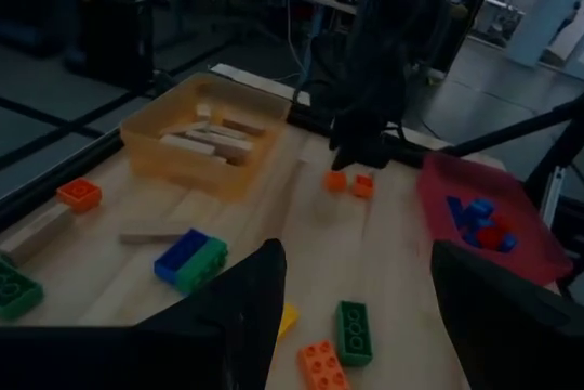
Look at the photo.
According to the wrist camera, the green block sits relative to the claw's center line at 0.208 m down.
In this image, the depth of the green block is roughly 0.379 m.
